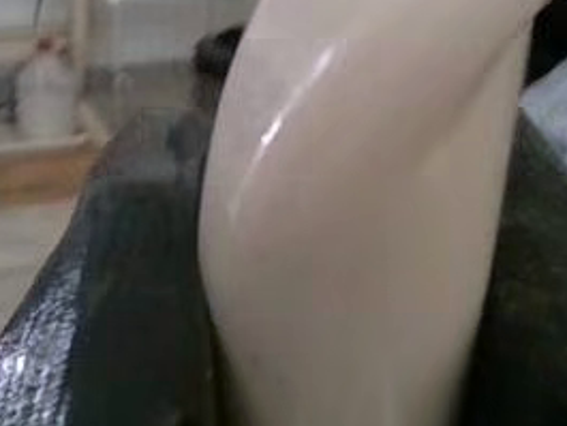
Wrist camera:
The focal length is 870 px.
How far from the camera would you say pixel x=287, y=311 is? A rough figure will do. 62 mm
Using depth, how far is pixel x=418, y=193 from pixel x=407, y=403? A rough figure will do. 18 mm
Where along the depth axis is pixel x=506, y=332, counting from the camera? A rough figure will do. 66 mm
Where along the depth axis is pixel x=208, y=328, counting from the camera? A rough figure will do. 64 mm
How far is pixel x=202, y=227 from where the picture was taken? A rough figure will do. 64 mm
